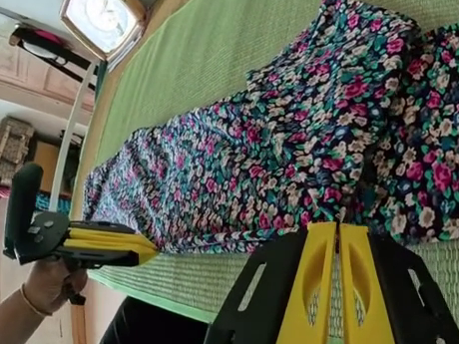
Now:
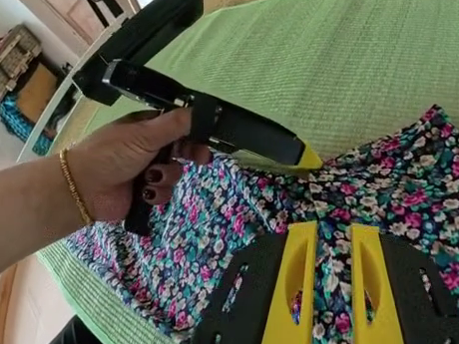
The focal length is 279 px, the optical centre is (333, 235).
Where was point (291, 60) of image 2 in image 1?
[226, 25]
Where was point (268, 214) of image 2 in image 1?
[226, 126]
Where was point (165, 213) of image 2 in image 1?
[164, 177]
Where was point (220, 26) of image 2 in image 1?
[170, 31]
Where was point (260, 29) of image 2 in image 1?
[200, 17]
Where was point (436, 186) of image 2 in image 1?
[339, 42]
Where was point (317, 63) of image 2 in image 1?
[244, 16]
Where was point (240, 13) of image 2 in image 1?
[183, 14]
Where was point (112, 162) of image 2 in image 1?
moved
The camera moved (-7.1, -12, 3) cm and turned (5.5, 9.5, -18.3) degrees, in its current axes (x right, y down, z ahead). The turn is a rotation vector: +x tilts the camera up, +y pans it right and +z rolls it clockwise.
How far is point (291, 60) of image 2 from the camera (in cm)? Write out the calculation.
In image 1: (226, 25)
Lens distortion: too large to triangulate
Depth ≈ 36.7 cm
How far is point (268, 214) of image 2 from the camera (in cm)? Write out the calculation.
In image 1: (226, 126)
Lens distortion: too large to triangulate
Depth ≈ 26.1 cm
